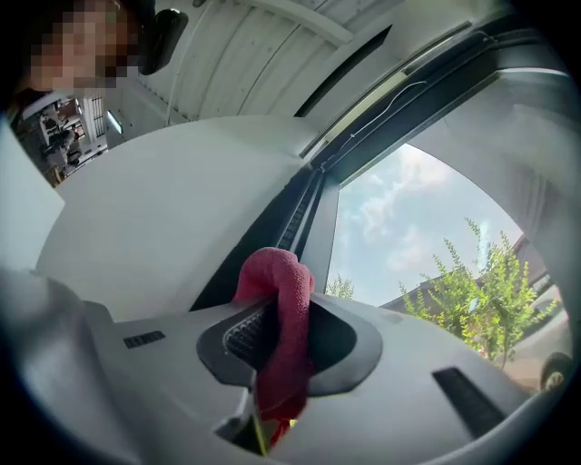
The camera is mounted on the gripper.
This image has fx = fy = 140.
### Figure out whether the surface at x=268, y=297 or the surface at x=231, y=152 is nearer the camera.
the surface at x=268, y=297

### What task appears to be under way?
The gripper seems to be handling a cloth, perhaps to wipe a surface.

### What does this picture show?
It shows a fisheye view of a gripper holding a reddish-pink cloth near a big white surface, with sky and greenery visible outside on the right.

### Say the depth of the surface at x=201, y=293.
11.7 centimetres

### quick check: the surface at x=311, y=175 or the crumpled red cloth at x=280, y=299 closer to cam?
the crumpled red cloth at x=280, y=299

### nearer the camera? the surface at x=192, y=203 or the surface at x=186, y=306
the surface at x=186, y=306

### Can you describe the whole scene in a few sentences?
A wide-angle view shows grey-white gripper parts in the foreground with a reddish-pink cloth between dark pads. Behind them are a large smooth white surface and a pale ribbed ceiling, with a person's blurred-out face at the upper left. On the right, a window or opening looks out on a leafy green shrub and a blue sky with some clouds.

